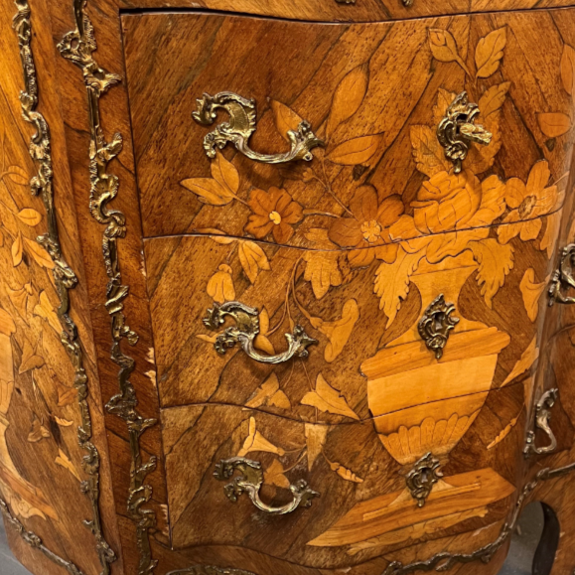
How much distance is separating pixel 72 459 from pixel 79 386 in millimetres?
153

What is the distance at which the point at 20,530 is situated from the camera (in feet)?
4.79

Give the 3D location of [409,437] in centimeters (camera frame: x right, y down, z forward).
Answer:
(17, 21, 120)

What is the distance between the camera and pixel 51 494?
134 centimetres

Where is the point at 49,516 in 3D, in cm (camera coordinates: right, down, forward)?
(-38, 37, 137)

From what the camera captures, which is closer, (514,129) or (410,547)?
(514,129)

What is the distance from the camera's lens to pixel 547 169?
1.07m

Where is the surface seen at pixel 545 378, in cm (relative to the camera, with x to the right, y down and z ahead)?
(43, 15, 142)

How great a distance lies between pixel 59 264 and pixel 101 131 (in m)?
0.20

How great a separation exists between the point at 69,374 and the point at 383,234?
1.56ft

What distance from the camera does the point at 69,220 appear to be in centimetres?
103

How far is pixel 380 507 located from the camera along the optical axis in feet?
4.05

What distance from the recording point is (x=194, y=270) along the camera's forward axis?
1062 millimetres

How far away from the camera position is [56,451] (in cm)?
127

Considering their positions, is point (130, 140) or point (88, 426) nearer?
point (130, 140)

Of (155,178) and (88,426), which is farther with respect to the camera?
(88,426)

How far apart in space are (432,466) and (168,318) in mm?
445

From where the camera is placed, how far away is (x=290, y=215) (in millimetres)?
1014

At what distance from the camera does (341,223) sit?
1015 millimetres

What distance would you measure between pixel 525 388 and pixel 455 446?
134mm

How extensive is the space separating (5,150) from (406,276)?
1.70 ft
